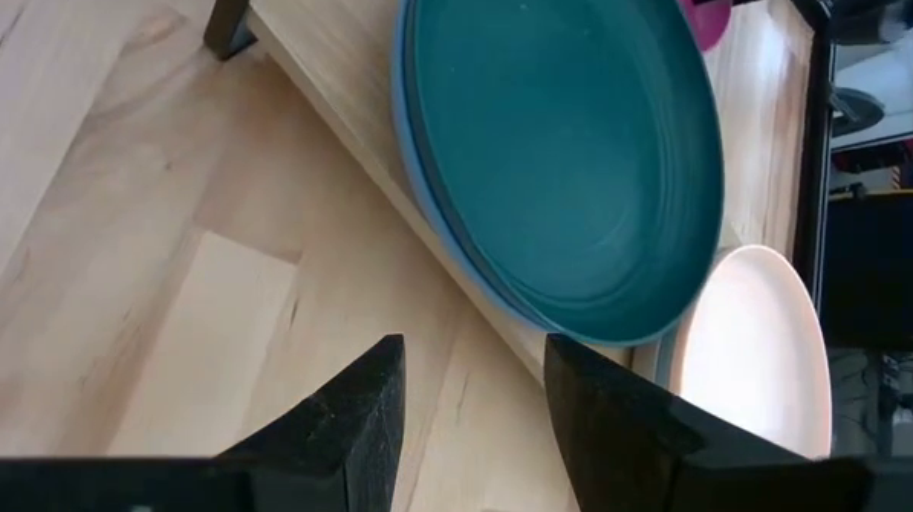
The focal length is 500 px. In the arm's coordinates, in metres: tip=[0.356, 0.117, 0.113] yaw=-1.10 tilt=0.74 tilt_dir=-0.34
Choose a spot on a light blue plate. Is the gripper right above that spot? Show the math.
Light blue plate: pixel (419, 173)
Where the gripper would land: (298, 339)
Error right in the image: about 0.013 m
Error up in the image: about 0.056 m
Image right, in the arm's axes = (cos(yaw), sin(yaw)) = (cos(-1.10), sin(-1.10)) = (0.454, -0.891)
Image up, in the arm's axes = (-sin(yaw), cos(yaw)) = (0.891, 0.454)
Move = error right * image right + error up * image up = 0.013 * (0.454, -0.891) + 0.056 * (0.891, 0.454) = (0.056, 0.014) m
Target = tip + move = (0.356, 0.117) + (0.056, 0.014) = (0.412, 0.131) m
Distance to move = sqrt(0.056^2 + 0.014^2) = 0.058 m
Lined up (within 0.02 m)? 0.058 >= 0.02, so no
